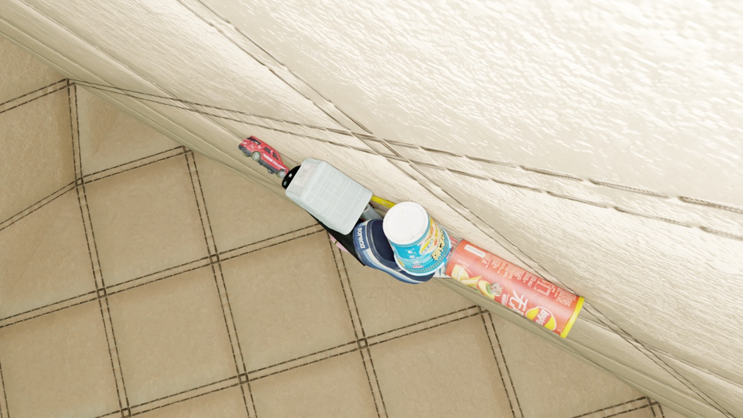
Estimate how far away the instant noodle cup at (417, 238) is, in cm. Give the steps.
Edge pixels: (388, 210), (442, 267)
Real size across the line of sight ≈ 12.4 cm
Size in the image = √((442 − 388)² + (267 − 210)²) = 79 px
Focal length ≈ 530 px
Depth = focal length × real size ÷ size in the image = 530 × 12.4 ÷ 79 = 83.2 cm
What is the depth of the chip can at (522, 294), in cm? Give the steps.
Edge pixels: (448, 255), (576, 319)
Real size across the line of sight ≈ 23.2 cm
Size in the image = √((576 − 448)² + (319 − 255)²) = 143 px
Depth = focal length × real size ÷ size in the image = 530 × 23.2 ÷ 143 = 86.0 cm
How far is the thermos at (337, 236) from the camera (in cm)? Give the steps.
Edge pixels: (281, 185), (357, 254)
Real size across the line of sight ≈ 21.3 cm
Size in the image = √((357 − 281)² + (254 − 185)²) = 103 px
Depth = focal length × real size ÷ size in the image = 530 × 21.3 ÷ 103 = 109.6 cm
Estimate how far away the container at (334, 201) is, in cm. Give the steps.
Edge pixels: (295, 174), (360, 216)
Real size across the line of sight ≈ 13.5 cm
Size in the image = √((360 − 295)² + (216 − 174)²) = 77 px
Depth = focal length × real size ÷ size in the image = 530 × 13.5 ÷ 77 = 92.9 cm
